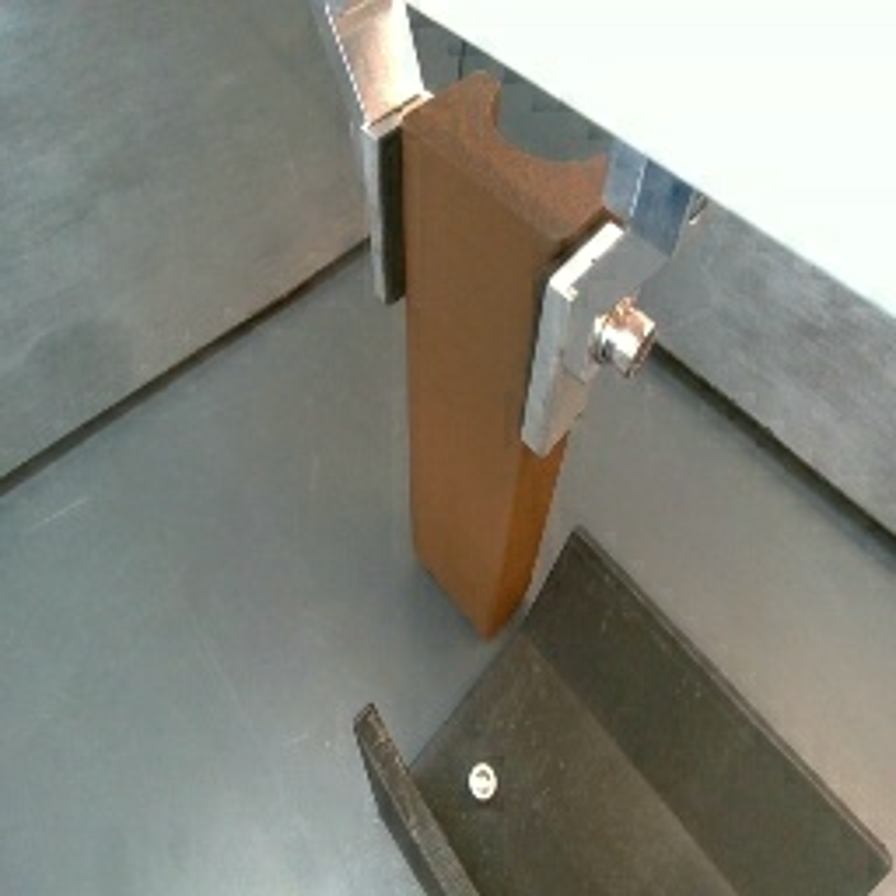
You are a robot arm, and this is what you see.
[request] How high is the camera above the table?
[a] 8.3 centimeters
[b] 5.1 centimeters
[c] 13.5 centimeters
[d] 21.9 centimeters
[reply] d
